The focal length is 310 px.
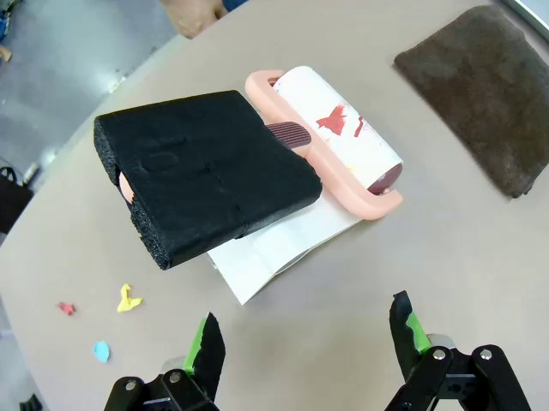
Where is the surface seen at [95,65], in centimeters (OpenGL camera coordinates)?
(-73.1, 59.0, -102.7)

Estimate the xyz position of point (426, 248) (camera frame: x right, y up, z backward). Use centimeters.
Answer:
(11.9, -3.0, -22.3)

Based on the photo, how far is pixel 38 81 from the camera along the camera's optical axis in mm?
886

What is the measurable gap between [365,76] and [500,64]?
14.3 cm

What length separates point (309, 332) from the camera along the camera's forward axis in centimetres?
22.9

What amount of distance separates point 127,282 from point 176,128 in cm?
19.4

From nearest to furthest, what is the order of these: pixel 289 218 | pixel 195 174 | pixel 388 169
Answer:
pixel 195 174, pixel 289 218, pixel 388 169

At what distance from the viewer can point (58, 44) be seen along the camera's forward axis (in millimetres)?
838

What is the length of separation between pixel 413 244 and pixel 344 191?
0.295 ft

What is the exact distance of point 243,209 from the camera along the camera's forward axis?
0.124 m

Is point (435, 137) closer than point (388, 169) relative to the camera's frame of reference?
No

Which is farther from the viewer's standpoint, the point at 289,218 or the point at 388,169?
the point at 388,169

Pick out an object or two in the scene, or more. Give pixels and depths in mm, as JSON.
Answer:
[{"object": "white sheet", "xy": [284, 253], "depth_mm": 155}, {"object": "black foam block", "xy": [210, 192], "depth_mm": 122}, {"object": "pink-framed lint roller", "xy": [338, 138], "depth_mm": 190}]

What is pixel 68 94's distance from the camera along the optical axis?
103.4 centimetres

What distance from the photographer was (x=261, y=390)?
0.227 meters

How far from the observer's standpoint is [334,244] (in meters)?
0.237

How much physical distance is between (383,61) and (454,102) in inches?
3.04

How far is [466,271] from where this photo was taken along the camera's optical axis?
0.213 meters
